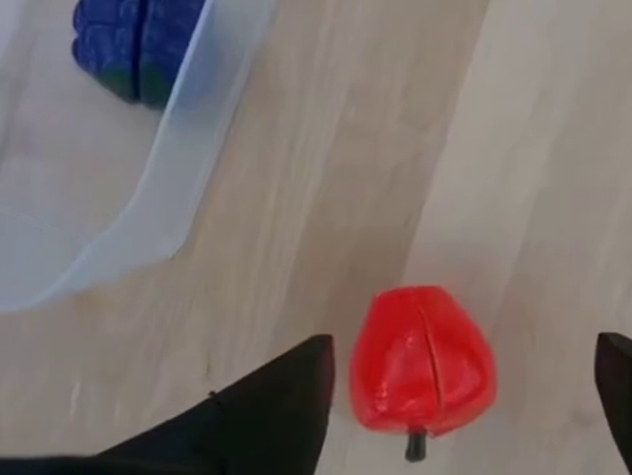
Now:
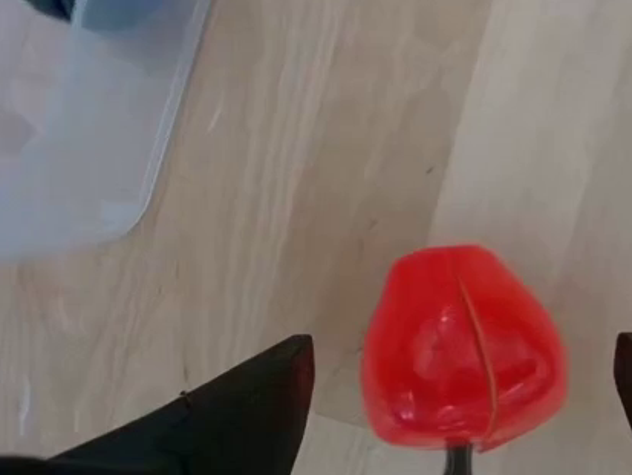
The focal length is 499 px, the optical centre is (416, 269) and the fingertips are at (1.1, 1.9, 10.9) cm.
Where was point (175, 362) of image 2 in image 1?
[200, 361]
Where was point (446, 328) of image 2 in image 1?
[410, 347]
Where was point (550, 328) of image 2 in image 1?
[484, 349]
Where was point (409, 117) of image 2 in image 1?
[393, 179]
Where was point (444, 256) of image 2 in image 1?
[411, 294]
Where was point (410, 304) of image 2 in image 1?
[386, 328]
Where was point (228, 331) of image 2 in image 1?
[245, 337]
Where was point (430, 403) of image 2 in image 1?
[398, 400]
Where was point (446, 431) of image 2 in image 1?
[408, 420]
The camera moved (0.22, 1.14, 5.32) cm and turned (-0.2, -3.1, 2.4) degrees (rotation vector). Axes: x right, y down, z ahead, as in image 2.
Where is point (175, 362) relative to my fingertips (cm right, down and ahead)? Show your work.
Match in image 1: (200, 361)
Lens distortion: small
With the camera's turn undone = (200, 361) rotated by (0.2, 3.1, -2.4) degrees = (235, 365)
Disparity in x = 235 - 175 = 60 px
Pixels from centre = 235 - 416 = -181 px
Depth = (focal length * move right - pixels from centre * move ahead) / disparity = (499 * 0.22 - (-181) * 5.32) / 60 = (109.78 - (-962.92)) / 60 = 1072.7 / 60 = 17.9 cm
Right of the camera = (x - centre x) * depth / focal length = (175 - 416) * 17.9 / 499 = -8.6 cm
Down from the camera = (y - centre y) * depth / focal length = (362 - 269) * 17.9 / 499 = 3.3 cm
Offset = (right, down, depth) - fingertips = (-8.6, 3.3, 17.9) - (1.1, 1.9, 10.9) = (-9.7, 1.4, 7.0) cm
Is that point where the fingertips would close? no
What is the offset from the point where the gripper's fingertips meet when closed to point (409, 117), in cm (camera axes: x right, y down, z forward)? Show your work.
Match in image 1: (393, 179)
Lens distortion: small
With the camera's turn undone = (393, 179) rotated by (0.2, 3.1, -2.4) degrees = (416, 178)
Disparity in y = 178 - 117 = 61 px
Pixels from centre = 178 - 269 = -91 px
Depth = (focal length * move down - pixels from centre * move ahead) / disparity = (499 * 1.14 - (-91) * 5.32) / 61 = (568.86 - (-484.12)) / 61 = 1052.98 / 61 = 17.3 cm
Right of the camera = (x - centre x) * depth / focal length = (409 - 416) * 17.3 / 499 = -0.2 cm
Down from the camera = (y - centre y) * depth / focal length = (117 - 269) * 17.3 / 499 = -5.3 cm
Offset = (right, down, depth) - fingertips = (-0.2, -5.3, 17.3) - (1.1, 1.9, 10.9) = (-1.3, -7.2, 6.4) cm
Is that point where the fingertips would close? no
